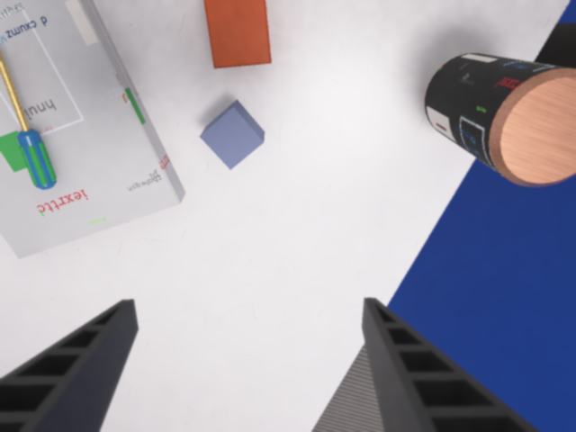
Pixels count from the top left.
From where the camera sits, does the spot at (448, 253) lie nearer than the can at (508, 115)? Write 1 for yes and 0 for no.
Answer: 0
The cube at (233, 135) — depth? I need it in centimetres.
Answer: Close to 31.7 cm.
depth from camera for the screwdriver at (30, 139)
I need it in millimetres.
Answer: 308 mm from the camera.
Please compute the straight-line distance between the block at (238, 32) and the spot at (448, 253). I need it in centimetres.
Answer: It comes to 75.2 cm.
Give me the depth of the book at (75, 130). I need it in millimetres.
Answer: It's roughly 321 mm from the lens.
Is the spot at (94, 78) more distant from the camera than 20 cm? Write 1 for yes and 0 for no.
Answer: 1
